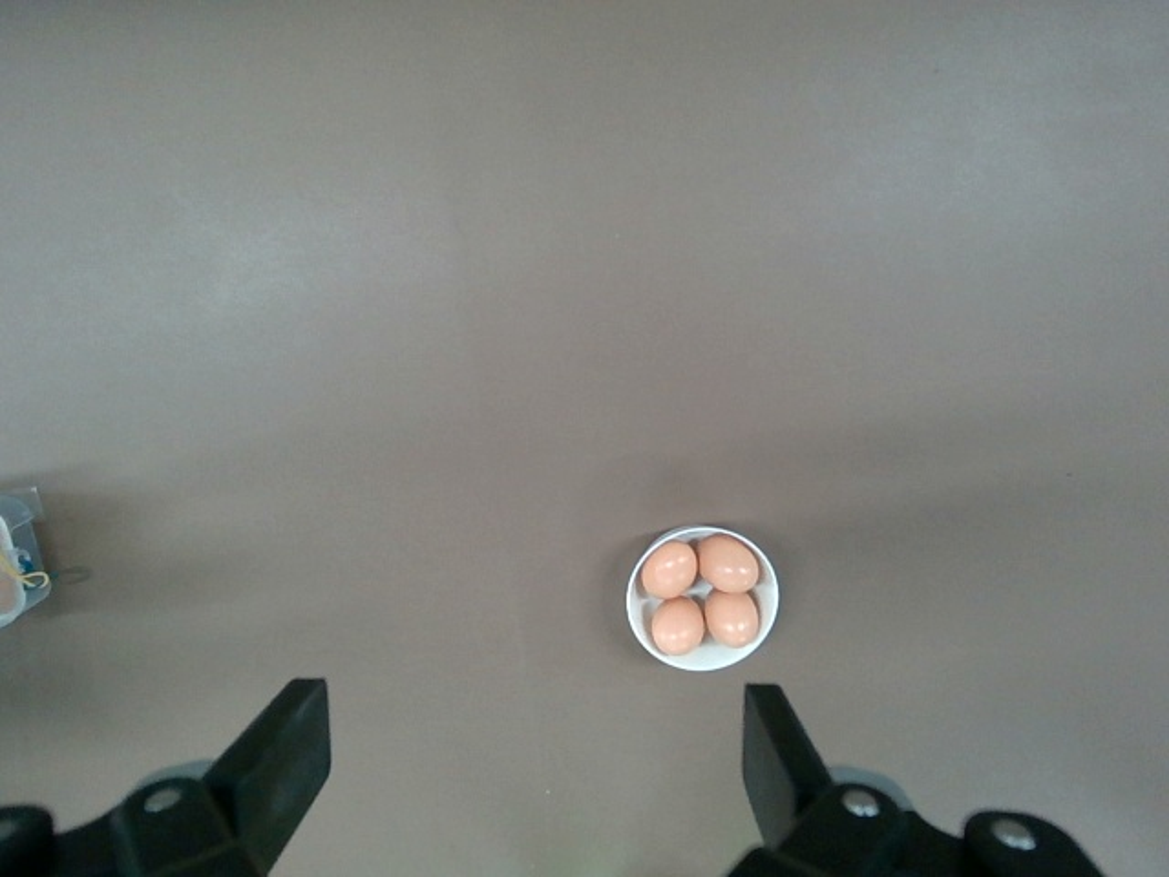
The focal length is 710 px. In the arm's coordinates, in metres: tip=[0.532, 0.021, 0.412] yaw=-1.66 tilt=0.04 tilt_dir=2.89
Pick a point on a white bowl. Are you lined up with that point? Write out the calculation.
White bowl: at (704, 596)
Where the gripper would land: (573, 437)
Gap right in the image ≈ 0.103 m
Gap up in the image ≈ -0.126 m
Image right, in the arm's axes = (cos(yaw), sin(yaw)) = (cos(-1.66), sin(-1.66)) = (-0.089, -0.996)
Image up, in the arm's axes = (-sin(yaw), cos(yaw)) = (0.996, -0.089)
Move = gap right · image right + gap up · image up = 0.103 · (-0.089, -0.996) + (-0.126) · (0.996, -0.089) = (-0.135, -0.091) m
Target = tip + move = (0.532, 0.021) + (-0.135, -0.091) = (0.397, -0.070) m
Length of the move = √((-0.135)² + (-0.091)²) = 0.163 m
Lined up (within 0.02 m)? 0.163 ≥ 0.02, so no
